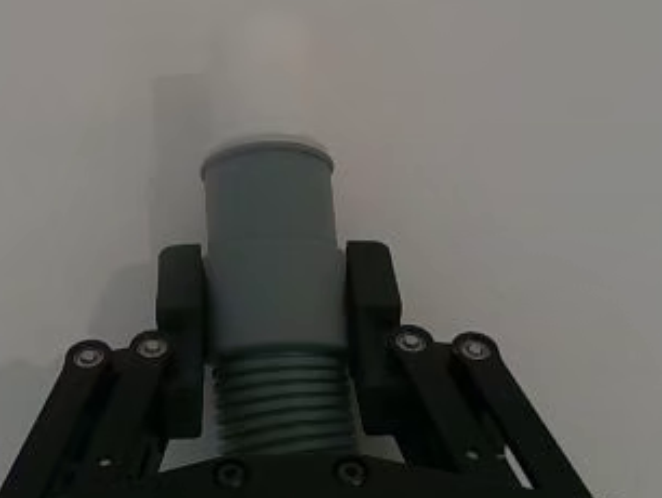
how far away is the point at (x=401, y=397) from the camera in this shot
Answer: Roughly 0.145 meters.
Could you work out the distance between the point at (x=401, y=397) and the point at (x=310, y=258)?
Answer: Roughly 0.028 meters.
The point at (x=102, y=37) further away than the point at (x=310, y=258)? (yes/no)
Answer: Yes.
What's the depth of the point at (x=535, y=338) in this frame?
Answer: Roughly 0.168 meters.
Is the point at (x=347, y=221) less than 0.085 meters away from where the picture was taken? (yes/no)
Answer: No.
